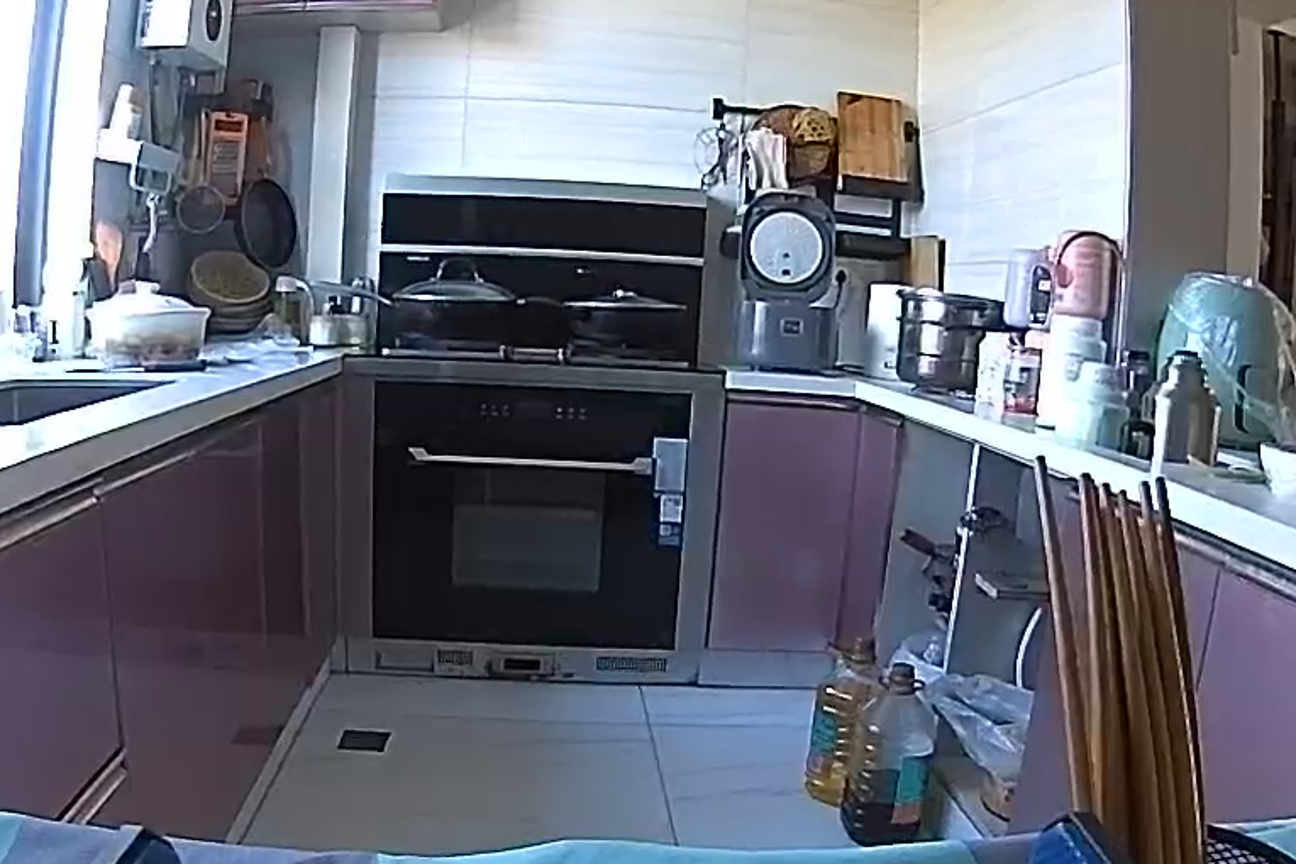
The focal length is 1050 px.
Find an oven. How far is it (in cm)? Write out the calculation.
Pixel: (542, 505)
Endpoints: (371, 510), (712, 528)
Apparent size = √((712 − 371)² + (528 − 510)²) = 341 px
Physical size ≈ 80.7 cm
Depth = focal length × physical size ÷ apparent size = 1050 × 80.7 ÷ 341 = 248.5 cm
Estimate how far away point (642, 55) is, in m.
2.715
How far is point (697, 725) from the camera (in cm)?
233.5
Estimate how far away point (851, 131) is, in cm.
274.9
